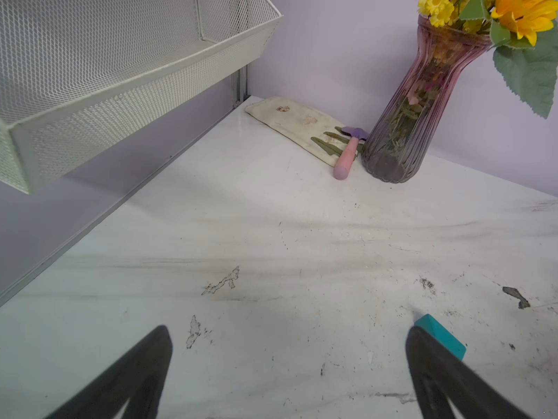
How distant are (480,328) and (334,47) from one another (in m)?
0.50

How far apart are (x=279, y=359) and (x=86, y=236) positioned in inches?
10.29

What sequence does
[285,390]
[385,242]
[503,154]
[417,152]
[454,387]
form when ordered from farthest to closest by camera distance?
[503,154] → [417,152] → [385,242] → [285,390] → [454,387]

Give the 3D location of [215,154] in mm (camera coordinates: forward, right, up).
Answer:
(417, -110, 90)

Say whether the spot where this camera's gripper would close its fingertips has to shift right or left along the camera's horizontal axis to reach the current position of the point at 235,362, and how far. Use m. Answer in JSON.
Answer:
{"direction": "left", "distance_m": 0.045}

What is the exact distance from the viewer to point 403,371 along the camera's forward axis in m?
0.23

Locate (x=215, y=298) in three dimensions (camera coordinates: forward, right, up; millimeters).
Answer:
(261, -68, -89)

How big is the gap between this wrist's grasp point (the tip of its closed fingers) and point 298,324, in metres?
0.17

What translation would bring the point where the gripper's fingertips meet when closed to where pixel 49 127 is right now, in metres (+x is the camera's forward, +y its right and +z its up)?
(0.035, -0.124, 0.090)

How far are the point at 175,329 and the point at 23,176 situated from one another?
0.17 metres

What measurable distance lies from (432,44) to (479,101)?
0.750 feet

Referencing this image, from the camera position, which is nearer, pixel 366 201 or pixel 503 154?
pixel 366 201

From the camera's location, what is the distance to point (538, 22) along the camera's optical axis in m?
0.22

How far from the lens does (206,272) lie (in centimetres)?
27.8

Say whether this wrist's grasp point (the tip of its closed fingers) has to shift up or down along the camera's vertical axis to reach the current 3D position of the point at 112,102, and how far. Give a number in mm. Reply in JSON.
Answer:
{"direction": "up", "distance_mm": 114}

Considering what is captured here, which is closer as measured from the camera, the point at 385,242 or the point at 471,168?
the point at 385,242

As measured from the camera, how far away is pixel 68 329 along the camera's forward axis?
23.2 centimetres

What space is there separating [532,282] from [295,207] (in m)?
0.34

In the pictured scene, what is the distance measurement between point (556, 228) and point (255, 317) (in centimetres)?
52.5

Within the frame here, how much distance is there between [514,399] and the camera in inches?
8.68

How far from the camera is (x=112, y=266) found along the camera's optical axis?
0.27 meters

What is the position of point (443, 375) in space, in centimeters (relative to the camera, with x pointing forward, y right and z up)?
(7.1, 5.1, -4.8)

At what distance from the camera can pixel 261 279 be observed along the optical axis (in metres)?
0.28

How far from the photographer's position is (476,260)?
0.32 meters

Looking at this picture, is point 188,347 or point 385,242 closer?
point 188,347

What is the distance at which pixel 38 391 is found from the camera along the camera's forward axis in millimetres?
203

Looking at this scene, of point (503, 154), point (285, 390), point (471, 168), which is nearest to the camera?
point (285, 390)
